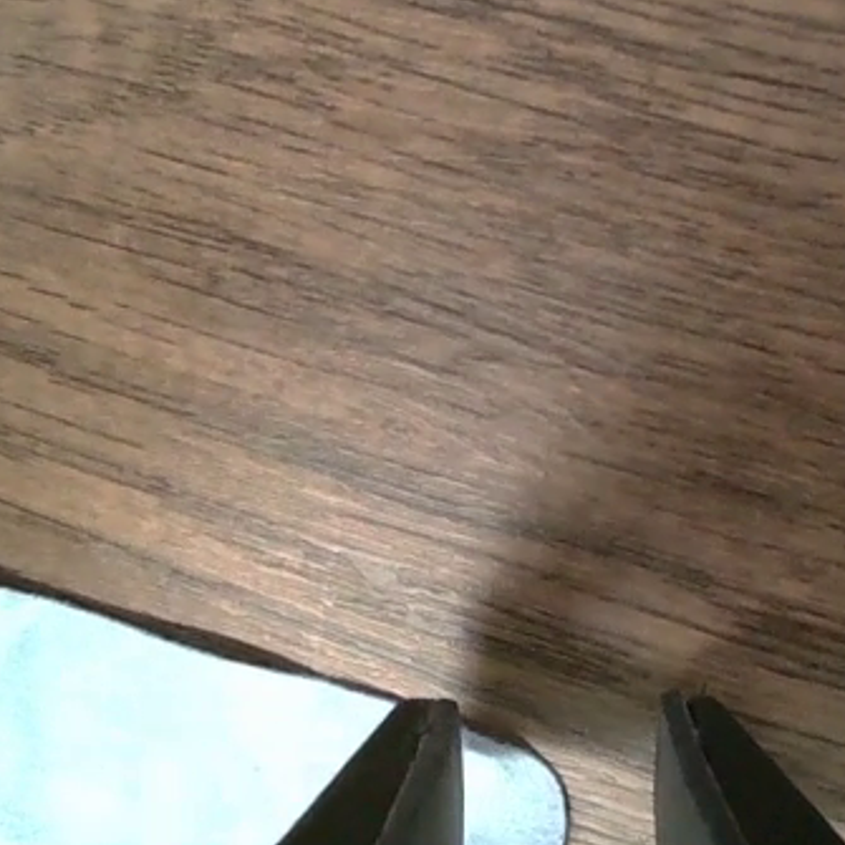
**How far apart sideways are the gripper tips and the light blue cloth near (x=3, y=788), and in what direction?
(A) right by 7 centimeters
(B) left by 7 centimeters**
B

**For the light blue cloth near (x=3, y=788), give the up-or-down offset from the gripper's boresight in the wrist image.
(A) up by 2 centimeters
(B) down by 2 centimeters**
B

